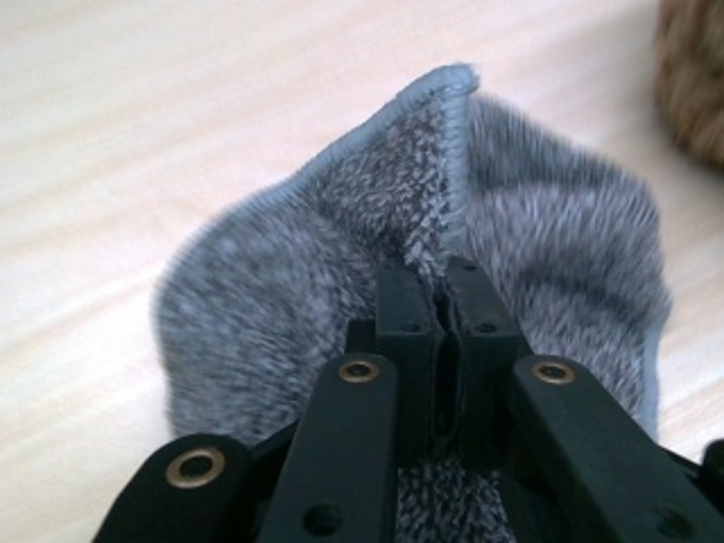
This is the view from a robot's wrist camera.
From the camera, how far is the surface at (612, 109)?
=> 20.0 cm
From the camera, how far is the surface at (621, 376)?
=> 13.3 cm
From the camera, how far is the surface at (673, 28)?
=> 16.8 cm
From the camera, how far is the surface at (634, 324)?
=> 14.0 cm
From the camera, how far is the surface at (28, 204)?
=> 21.3 cm
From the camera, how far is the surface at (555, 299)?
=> 14.2 cm
